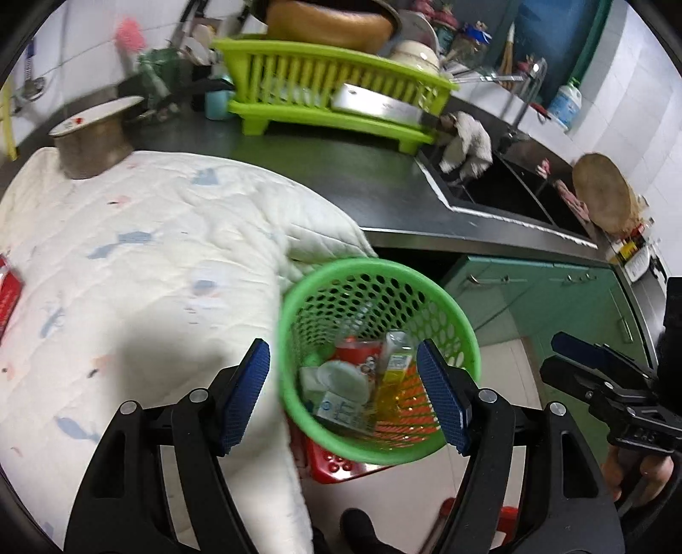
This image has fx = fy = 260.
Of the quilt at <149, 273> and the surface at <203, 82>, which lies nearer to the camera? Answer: quilt at <149, 273>
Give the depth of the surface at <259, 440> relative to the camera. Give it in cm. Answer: 15.4
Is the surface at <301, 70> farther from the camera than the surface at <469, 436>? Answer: Yes.
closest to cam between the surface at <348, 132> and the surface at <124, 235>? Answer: surface at <124, 235>
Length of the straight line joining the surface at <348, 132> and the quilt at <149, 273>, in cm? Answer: 44.2
